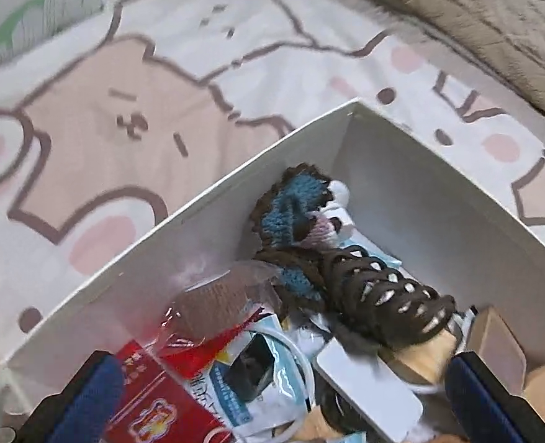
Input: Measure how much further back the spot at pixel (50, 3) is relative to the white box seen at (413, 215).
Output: 8.4 cm.
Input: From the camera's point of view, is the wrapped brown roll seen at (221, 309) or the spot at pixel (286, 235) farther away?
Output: The spot at pixel (286, 235).
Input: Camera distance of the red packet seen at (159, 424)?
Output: 18.6 cm.
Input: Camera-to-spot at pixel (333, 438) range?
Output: 22.2 cm.
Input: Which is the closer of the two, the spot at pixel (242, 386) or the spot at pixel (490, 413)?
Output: The spot at pixel (490, 413).
